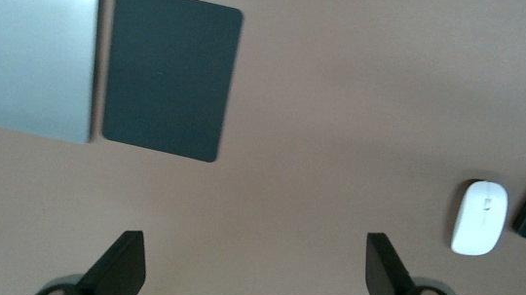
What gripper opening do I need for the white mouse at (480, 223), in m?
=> 0.061 meters.
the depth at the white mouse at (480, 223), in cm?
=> 50.0 centimeters.
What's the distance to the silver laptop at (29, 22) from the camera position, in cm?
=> 47.0 centimeters.
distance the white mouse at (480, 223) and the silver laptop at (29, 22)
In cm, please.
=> 63.9 centimeters.
